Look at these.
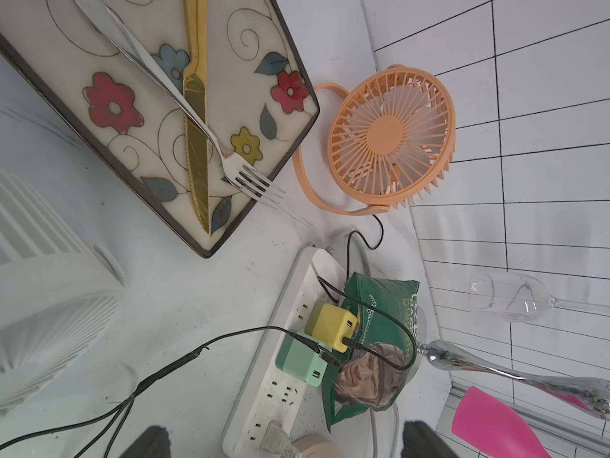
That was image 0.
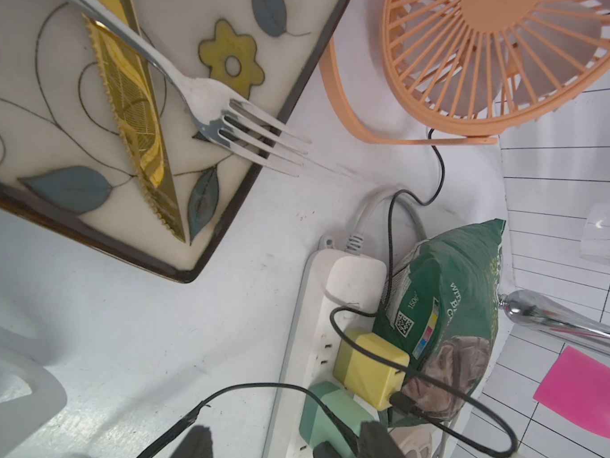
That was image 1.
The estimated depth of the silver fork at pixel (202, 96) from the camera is 13.8cm.
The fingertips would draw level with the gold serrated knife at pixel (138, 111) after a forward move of 7.5cm.
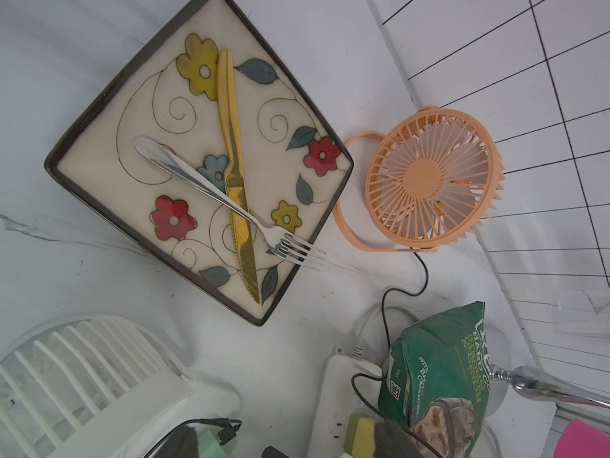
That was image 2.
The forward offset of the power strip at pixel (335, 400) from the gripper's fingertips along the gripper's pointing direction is 17.3cm.
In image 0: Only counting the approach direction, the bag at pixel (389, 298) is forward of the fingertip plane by 25.8cm.
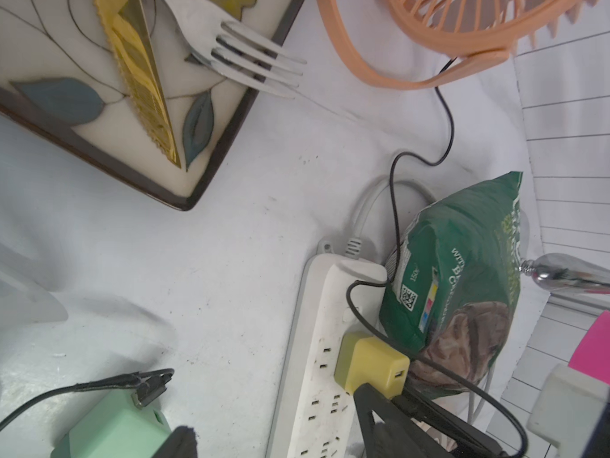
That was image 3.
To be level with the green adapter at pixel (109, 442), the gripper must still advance 3.9cm.
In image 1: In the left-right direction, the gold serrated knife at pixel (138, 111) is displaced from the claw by 5.3cm to the left.
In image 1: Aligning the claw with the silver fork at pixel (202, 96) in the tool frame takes 2.9cm to the left and 9.0cm up.
